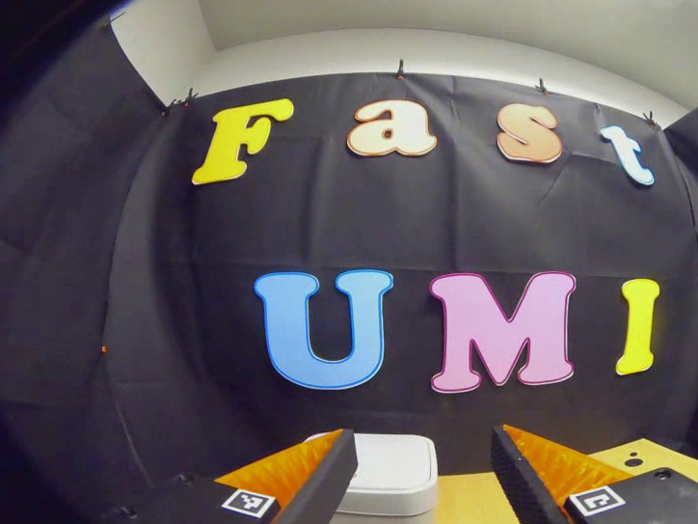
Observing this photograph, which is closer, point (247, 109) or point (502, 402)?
point (502, 402)

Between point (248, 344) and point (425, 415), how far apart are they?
480mm

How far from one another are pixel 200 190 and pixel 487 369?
0.95 meters

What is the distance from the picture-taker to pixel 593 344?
21.53 inches

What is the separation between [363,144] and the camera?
0.75 meters

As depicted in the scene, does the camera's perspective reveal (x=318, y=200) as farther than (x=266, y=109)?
No

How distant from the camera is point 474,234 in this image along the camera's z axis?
2.148 ft

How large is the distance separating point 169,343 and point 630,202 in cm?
138.1

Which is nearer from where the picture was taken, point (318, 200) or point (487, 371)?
point (487, 371)

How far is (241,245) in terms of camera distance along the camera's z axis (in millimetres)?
771

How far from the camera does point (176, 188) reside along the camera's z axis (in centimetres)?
86.5

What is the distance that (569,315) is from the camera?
575mm

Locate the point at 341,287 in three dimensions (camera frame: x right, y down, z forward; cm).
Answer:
(-1.7, 6.4, 70.0)

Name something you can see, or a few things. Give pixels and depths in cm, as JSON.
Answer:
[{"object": "lidded bin", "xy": [385, 511], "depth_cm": 23.1}]

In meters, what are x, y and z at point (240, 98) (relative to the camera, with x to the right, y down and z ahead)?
(-0.414, -0.633, 0.882)

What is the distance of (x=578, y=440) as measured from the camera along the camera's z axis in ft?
1.68

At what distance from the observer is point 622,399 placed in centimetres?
49.6

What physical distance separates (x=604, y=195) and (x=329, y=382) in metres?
0.89
